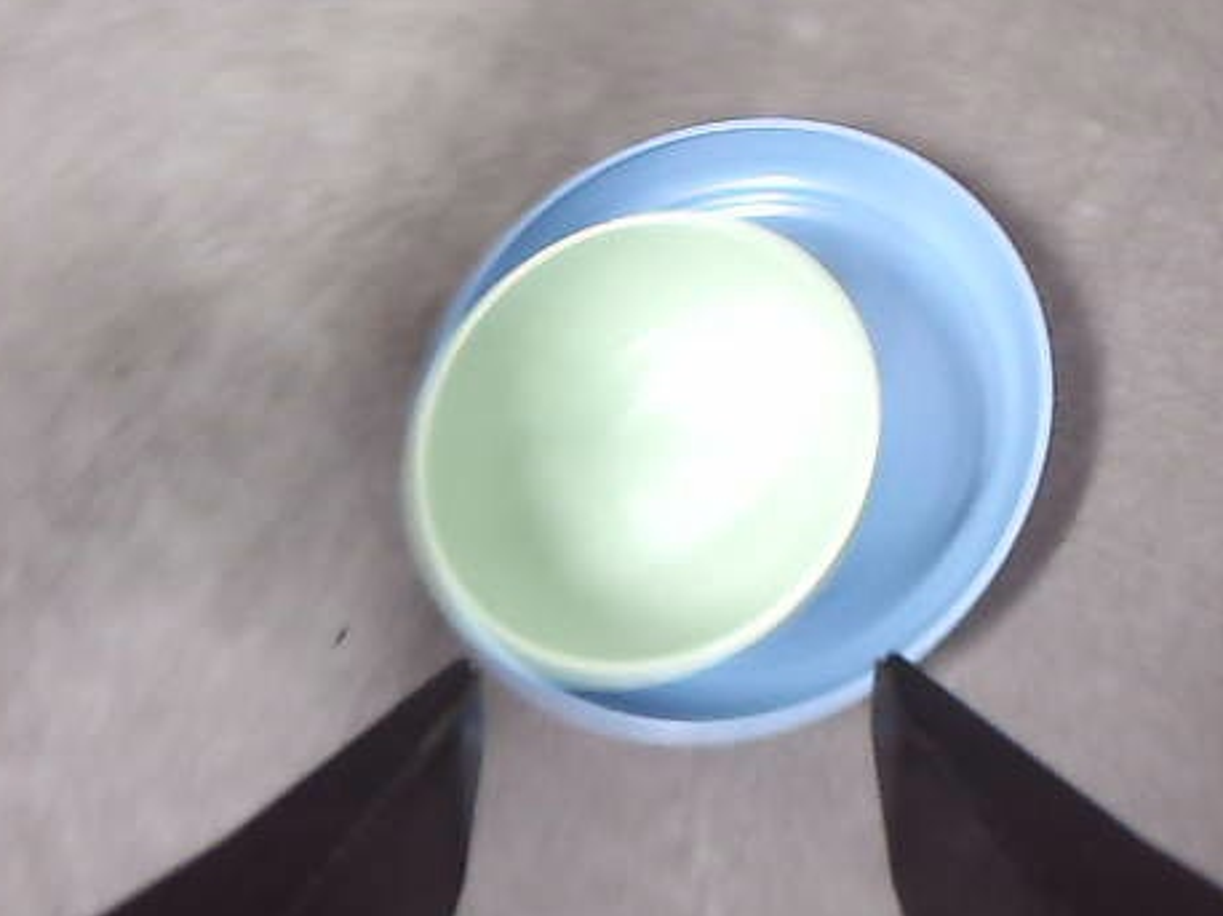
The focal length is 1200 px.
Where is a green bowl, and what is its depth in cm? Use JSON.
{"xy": [644, 425], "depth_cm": 38.4}
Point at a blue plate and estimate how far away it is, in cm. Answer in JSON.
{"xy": [943, 292], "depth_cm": 37.3}
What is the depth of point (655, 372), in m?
0.383
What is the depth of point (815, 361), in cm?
34.7
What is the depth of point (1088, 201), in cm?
37.5
